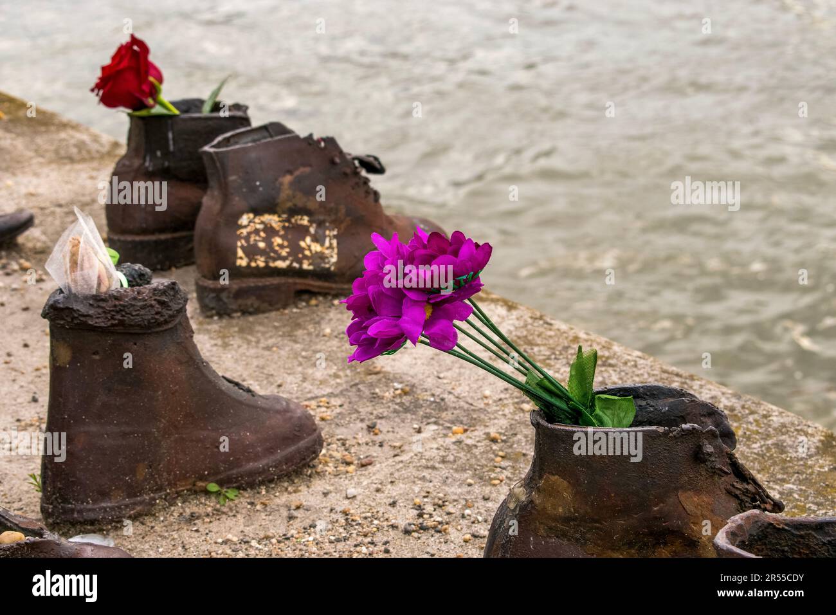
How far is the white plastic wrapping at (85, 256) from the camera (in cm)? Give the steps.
Edges: (74, 207), (118, 288)
Real size ~ 18.9 cm
Size in the image = sqrt((118 - 74)**2 + (288 - 207)**2) = 92 px
Focal length ~ 1130 px
Depth = focal length * real size / size in the image = 1130 * 18.9 / 92 = 232.1 cm
